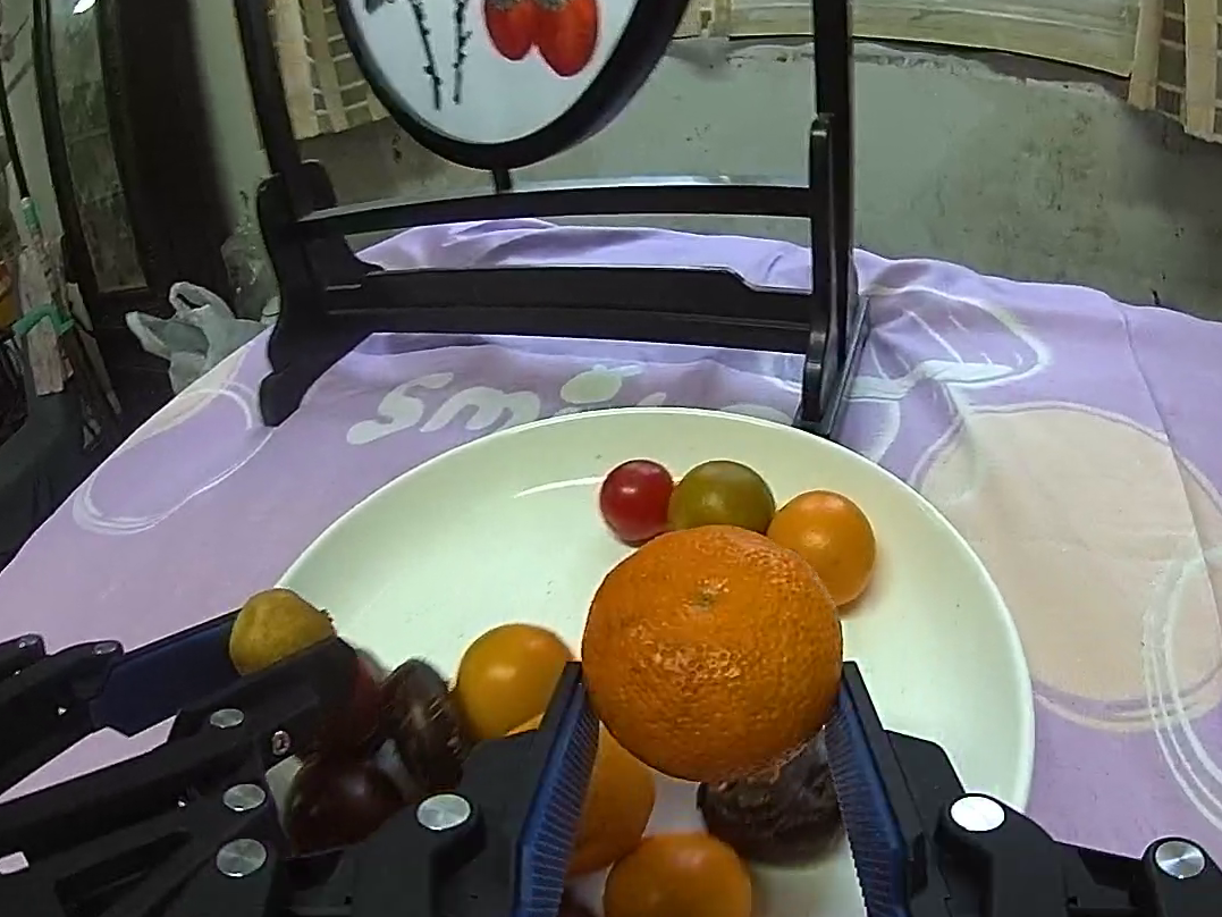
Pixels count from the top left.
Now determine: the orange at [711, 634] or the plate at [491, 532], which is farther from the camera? the plate
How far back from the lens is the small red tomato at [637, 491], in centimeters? 25.7 cm
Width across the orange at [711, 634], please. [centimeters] 4.0 cm
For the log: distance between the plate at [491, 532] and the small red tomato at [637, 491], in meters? 0.066 m
